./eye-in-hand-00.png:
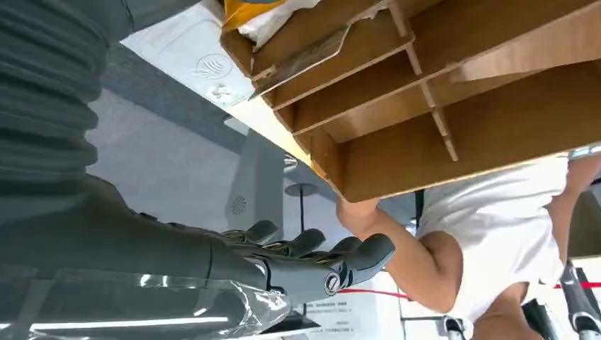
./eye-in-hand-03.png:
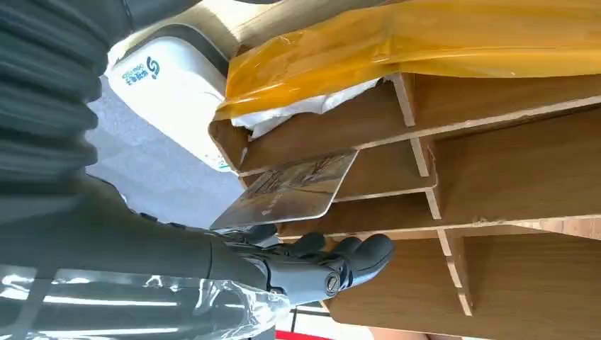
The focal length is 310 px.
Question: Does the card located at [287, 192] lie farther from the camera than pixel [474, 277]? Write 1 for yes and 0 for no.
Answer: 0

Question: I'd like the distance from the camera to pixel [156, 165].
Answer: 2.085m

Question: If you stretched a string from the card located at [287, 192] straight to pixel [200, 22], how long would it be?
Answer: 0.128m

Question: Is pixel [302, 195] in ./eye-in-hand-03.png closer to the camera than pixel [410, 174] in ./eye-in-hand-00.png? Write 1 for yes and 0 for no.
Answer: 1

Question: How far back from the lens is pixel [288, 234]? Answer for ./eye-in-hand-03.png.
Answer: 0.195m

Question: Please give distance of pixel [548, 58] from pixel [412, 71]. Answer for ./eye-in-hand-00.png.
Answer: 0.081m

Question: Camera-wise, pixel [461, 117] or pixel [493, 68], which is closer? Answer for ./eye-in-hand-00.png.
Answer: pixel [493, 68]

